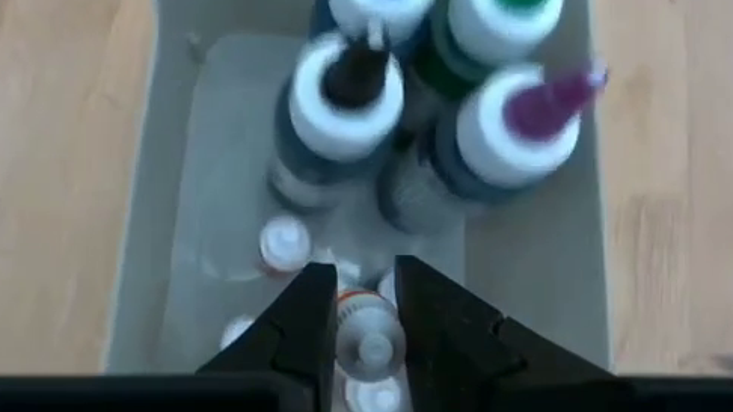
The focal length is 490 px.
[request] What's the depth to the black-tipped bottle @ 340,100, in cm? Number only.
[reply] 11.4
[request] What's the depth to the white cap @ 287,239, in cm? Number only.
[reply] 16.7
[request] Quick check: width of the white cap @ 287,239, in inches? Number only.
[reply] 0.7
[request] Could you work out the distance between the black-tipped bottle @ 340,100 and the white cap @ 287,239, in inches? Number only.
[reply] 2.6
